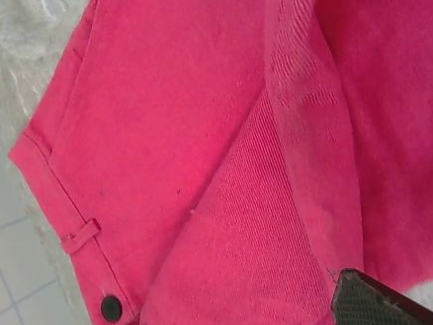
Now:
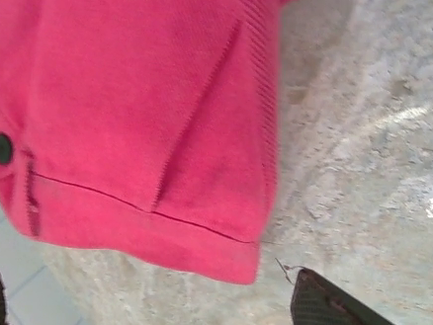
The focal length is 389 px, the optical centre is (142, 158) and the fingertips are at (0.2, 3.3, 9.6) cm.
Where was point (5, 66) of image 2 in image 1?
[130, 252]
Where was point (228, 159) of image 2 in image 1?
out of view
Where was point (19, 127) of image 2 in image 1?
[130, 297]
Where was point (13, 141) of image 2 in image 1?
[123, 306]
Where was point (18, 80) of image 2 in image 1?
[138, 264]
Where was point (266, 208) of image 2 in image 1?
out of view
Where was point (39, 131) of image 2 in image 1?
[163, 321]
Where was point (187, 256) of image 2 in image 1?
out of view
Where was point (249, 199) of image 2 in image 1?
out of view
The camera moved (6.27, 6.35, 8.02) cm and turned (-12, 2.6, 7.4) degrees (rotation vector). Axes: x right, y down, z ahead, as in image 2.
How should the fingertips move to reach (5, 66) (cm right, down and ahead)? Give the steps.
Match in image 1: (130, 252)
Lens distortion: small
With the camera's turn undone = (130, 252) rotated by (12, -2.6, -7.4) degrees = (120, 171)
Parallax in x = 120 - 5 = 115 px
Pixels from centre = 120 - 142 = -22 px
Depth = (focal length * move right - pixels from centre * move ahead) / parallax = (389 * 6.27 - (-22) * 8.02) / 115 = (2439.03 - (-176.44)) / 115 = 2615.47 / 115 = 22.7 cm
Right of the camera = (x - centre x) * depth / focal length = (5 - 142) * 22.7 / 389 = -8.0 cm
Down from the camera = (y - centre y) * depth / focal length = (66 - 158) * 22.7 / 389 = -5.4 cm
From the fingertips = (right, down, depth) - fingertips = (-8.0, -5.4, 22.7) - (0.2, 3.3, 9.6) = (-8.2, -8.7, 13.1) cm
Between the fingers? no
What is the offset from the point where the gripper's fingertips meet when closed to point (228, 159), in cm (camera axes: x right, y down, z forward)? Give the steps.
Match in image 1: out of view, so can't triangulate
Depth: about 15.1 cm
Right of the camera = (x - centre x) * depth / focal length = (228 - 142) * 15.1 / 389 = 3.3 cm
Down from the camera = (y - centre y) * depth / focal length = (159 - 158) * 15.1 / 389 = 0.0 cm
From the fingertips = (right, down, depth) - fingertips = (3.3, 0.0, 15.1) - (0.2, 3.3, 9.6) = (3.1, -3.3, 5.5) cm
Between the fingers? no
